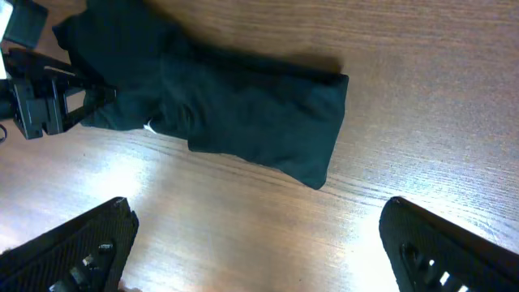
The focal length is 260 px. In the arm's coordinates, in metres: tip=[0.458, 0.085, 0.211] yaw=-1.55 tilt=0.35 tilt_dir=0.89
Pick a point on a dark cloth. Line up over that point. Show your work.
Dark cloth: at (253, 106)
Going straight down, the gripper lands at: (307, 143)
Gap right in the picture ≈ -0.058 m
Gap up in the picture ≈ 0.036 m
Picture right, in the arm's axes = (cos(yaw), sin(yaw)) = (cos(-1.55), sin(-1.55)) = (0.021, -1.000)
Picture up, in the arm's axes = (-sin(yaw), cos(yaw)) = (1.000, 0.021)
Move = gap right * picture right + gap up * picture up = -0.058 * (0.021, -1.000) + 0.036 * (1.000, 0.021) = (0.035, 0.059) m
Goal = tip + move = (0.458, 0.085) + (0.035, 0.059) = (0.493, 0.144) m
Length of the move = sqrt(0.035^2 + 0.059^2) = 0.069 m
Already lined up (within 0.02 m)? 0.069 >= 0.02, so no
